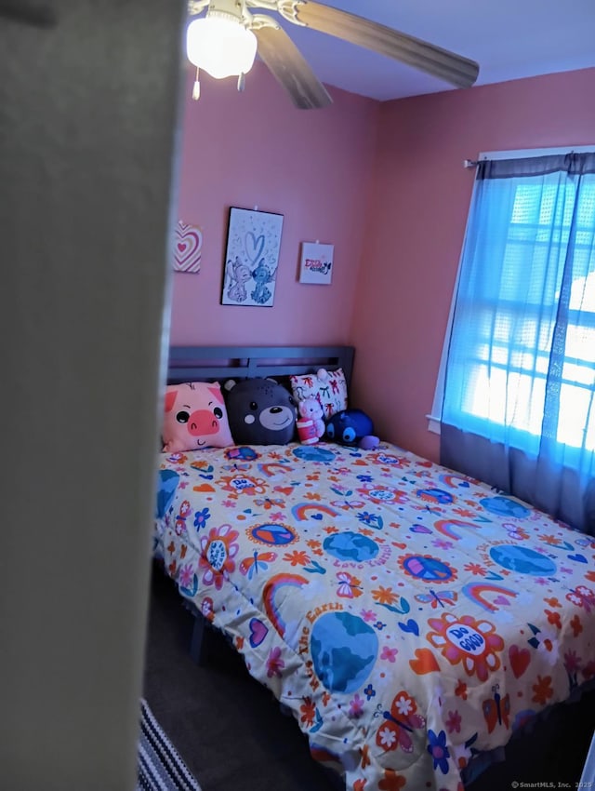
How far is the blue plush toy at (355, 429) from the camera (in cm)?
358.2
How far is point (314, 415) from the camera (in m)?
3.55
